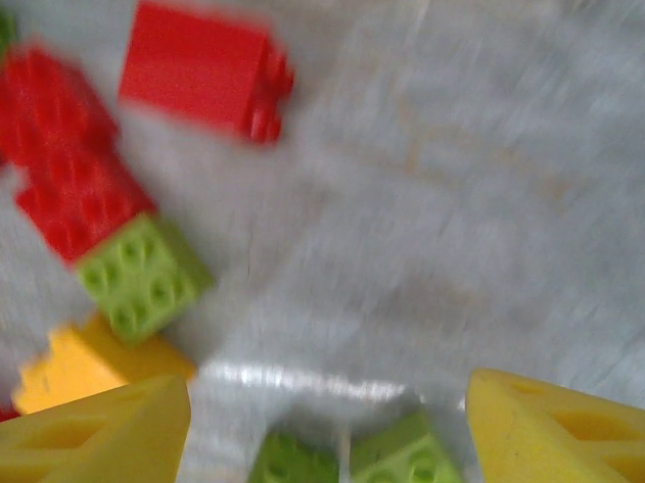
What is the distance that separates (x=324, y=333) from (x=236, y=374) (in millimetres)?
38

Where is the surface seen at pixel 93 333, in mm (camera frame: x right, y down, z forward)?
(-74, 30, 129)

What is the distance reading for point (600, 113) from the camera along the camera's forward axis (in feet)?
0.44

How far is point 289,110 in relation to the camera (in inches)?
5.60

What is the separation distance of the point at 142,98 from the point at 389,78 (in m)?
0.08

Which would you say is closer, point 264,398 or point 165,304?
point 165,304

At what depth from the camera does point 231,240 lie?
0.486 feet

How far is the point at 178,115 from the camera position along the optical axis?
0.12 metres

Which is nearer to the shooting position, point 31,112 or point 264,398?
point 31,112

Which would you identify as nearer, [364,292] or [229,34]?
[229,34]

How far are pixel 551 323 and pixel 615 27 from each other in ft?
0.34

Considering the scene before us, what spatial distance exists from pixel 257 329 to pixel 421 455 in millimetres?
72

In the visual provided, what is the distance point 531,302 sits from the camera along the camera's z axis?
142 mm

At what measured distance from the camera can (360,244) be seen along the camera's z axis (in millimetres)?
145

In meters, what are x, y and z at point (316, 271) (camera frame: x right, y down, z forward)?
(-0.002, 0.011, 0.147)

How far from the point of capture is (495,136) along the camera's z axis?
0.14m

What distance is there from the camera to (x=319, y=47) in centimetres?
13.9

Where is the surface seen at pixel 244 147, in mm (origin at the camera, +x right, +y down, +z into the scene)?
(-28, -34, 145)

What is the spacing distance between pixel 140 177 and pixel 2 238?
62 millimetres

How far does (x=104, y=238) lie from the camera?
131 mm

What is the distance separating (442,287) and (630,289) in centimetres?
6.5
